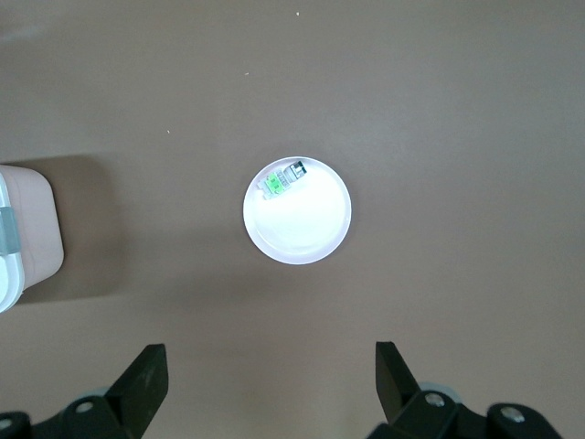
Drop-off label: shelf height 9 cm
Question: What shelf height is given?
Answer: The shelf height given is 9 cm.

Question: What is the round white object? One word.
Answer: Plate

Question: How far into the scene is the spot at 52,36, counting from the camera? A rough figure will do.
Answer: 60 cm

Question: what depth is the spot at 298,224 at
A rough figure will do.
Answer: 62 cm

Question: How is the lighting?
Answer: The scene is lit well enough to see clearly, with soft shadows on the surface.

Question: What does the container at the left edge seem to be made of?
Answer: Plastic

